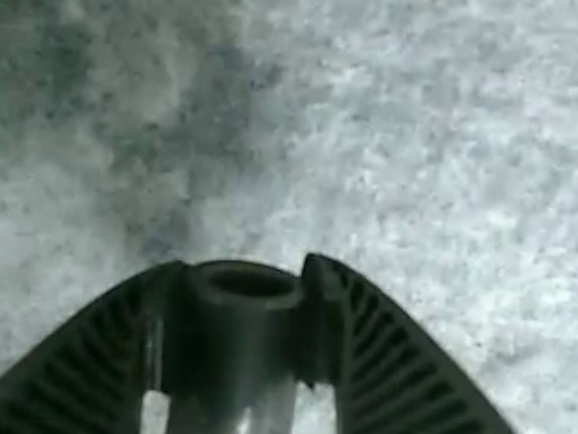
The camera's distance to the dark sleeve near 226,420 comes out to 4.6 inches.
The depth of the spot at 340,230 is 6.1 inches.
Looking through the camera, the spot at 224,351 is about 4.5 inches away.
Of the two, the spot at 183,141 and the spot at 313,301, the one nearest the camera is the spot at 313,301.
A straight line from the dark sleeve near 226,420 to the spot at 279,320 would be 0.6 inches long.
The picture puts the spot at 566,84 at a depth of 5.9 inches.
The spot at 15,210 appears at a camera distance of 6.0 inches.
The spot at 279,320 appears at a camera distance of 4.5 inches.
